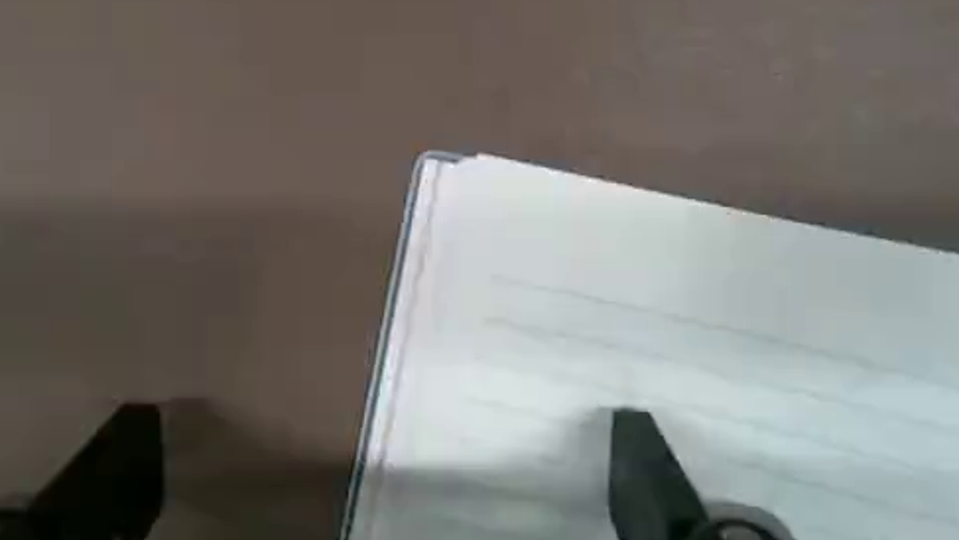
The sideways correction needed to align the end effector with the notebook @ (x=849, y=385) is 8.7 centimeters to the right.
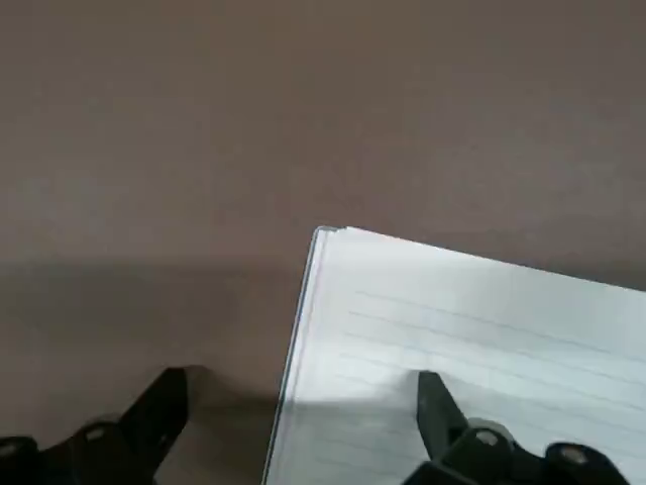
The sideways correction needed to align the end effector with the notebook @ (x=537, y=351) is 8.5 centimeters to the right.
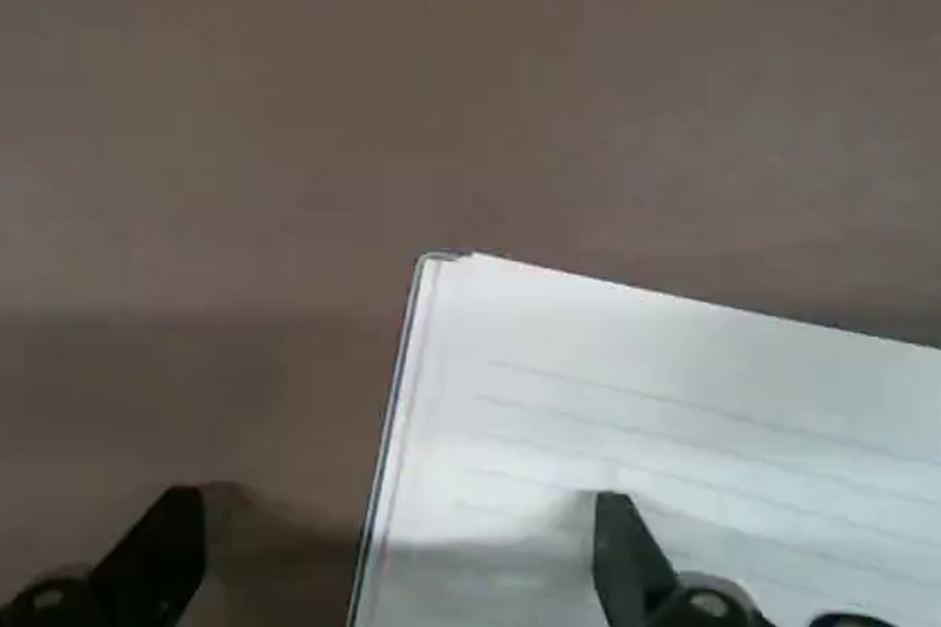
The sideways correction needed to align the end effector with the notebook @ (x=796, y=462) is 8.5 centimeters to the right.
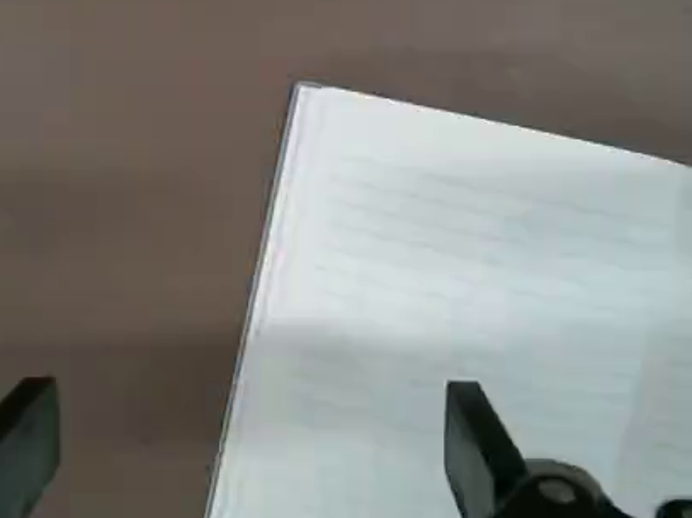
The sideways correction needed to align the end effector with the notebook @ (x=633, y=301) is 13.1 centimeters to the right.
